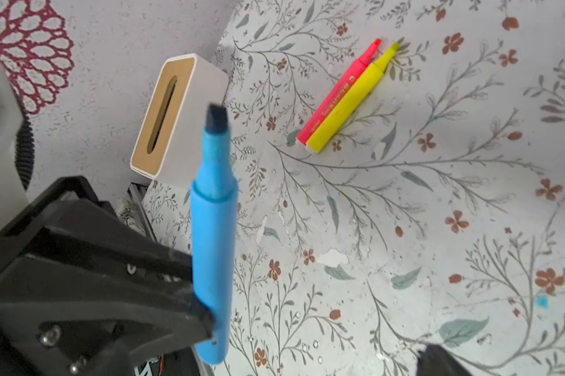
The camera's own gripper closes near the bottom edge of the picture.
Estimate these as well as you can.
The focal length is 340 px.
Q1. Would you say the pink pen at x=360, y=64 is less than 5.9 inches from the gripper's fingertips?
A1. nope

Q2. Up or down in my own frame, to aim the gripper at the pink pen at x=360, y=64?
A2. up

